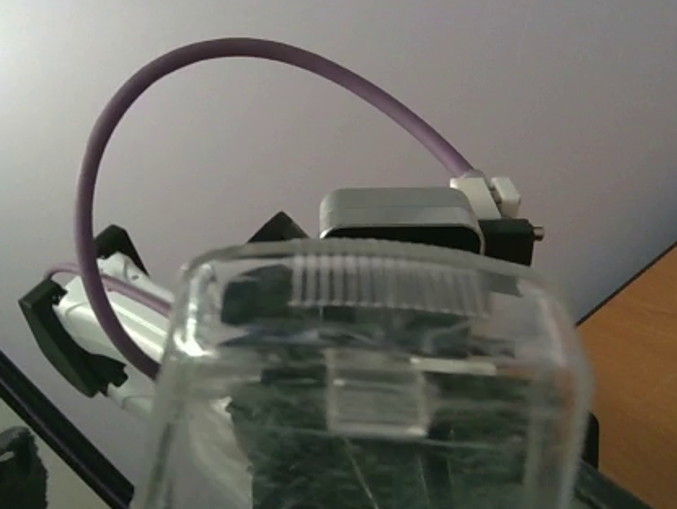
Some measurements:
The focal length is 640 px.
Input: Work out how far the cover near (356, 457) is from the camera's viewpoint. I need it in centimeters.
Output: About 5.6 centimeters.
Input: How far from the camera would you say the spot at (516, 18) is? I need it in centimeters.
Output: About 78.8 centimeters.
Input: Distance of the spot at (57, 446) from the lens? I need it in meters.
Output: About 0.764 meters.
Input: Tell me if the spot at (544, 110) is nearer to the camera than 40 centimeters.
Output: No.
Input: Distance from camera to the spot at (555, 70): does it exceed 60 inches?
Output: No.
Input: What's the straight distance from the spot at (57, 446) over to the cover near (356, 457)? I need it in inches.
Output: About 32.3 inches.
